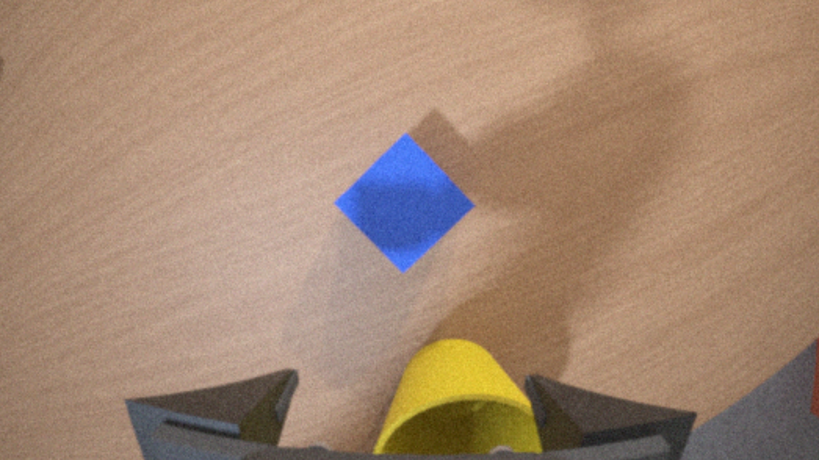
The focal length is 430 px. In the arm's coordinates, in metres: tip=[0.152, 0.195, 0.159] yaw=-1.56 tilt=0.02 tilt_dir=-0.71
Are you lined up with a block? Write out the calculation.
Block: at (404, 204)
Going straight down, the gripper lands at: (411, 269)
Offset right in the image ≈ -0.005 m
Offset up in the image ≈ 0.044 m
Image right, in the arm's axes = (cos(yaw), sin(yaw)) = (cos(-1.56), sin(-1.56)) = (0.011, -1.000)
Image up, in the arm's axes = (-sin(yaw), cos(yaw)) = (1.000, 0.011)
Move = offset right · image right + offset up · image up = -0.005 · (0.011, -1.000) + 0.044 · (1.000, 0.011) = (0.044, 0.005) m
Goal = tip + move = (0.152, 0.195) + (0.044, 0.005) = (0.196, 0.200) m
Distance to move = √(0.044² + 0.005²) = 0.044 m
Lined up (within 0.02 m)? 0.044 ≥ 0.02, so no
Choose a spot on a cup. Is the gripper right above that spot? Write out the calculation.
Cup: at (456, 421)
Going straight down, the gripper lands at: (411, 269)
Offset right in the image ≈ 0.031 m
Offset up in the image ≈ -0.102 m
Image right, in the arm's axes = (cos(yaw), sin(yaw)) = (cos(-1.56), sin(-1.56)) = (0.011, -1.000)
Image up, in the arm's axes = (-sin(yaw), cos(yaw)) = (1.000, 0.011)
Move = offset right · image right + offset up · image up = 0.031 · (0.011, -1.000) + (-0.102) · (1.000, 0.011) = (-0.102, -0.032) m
Goal = tip + move = (0.152, 0.195) + (-0.102, -0.032) = (0.050, 0.163) m
Distance to move = √((-0.102)² + (-0.032)²) = 0.107 m
Lined up (within 0.02 m)? 0.107 ≥ 0.02, so no
